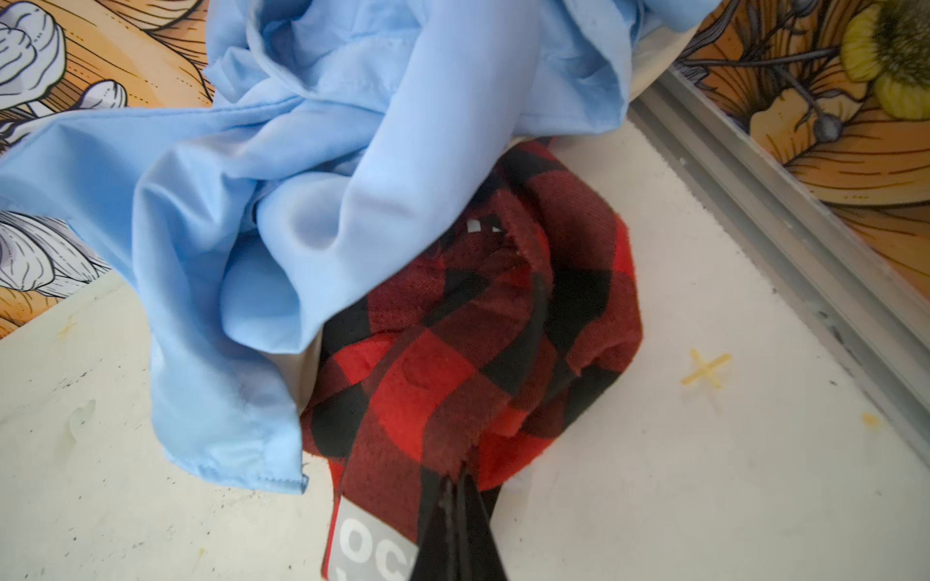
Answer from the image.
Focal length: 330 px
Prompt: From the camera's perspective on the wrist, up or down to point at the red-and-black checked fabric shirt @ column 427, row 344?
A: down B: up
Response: B

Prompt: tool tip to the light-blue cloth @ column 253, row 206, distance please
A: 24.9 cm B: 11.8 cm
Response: B

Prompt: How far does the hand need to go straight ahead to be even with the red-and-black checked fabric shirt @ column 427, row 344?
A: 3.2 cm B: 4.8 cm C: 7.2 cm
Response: B

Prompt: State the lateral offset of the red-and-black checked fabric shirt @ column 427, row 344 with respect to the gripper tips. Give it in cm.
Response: Left 1.0 cm.

